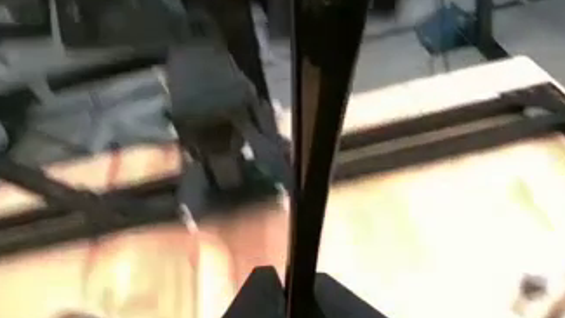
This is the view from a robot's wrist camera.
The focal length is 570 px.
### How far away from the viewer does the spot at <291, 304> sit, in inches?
approx. 3.5 inches

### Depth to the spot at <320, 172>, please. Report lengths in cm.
approx. 8.0 centimetres

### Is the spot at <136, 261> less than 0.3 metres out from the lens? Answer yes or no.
no

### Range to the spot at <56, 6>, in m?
approx. 0.200 metres

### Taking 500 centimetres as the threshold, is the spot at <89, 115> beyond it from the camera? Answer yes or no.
no

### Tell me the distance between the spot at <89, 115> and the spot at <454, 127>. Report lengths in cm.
approx. 223.5 centimetres

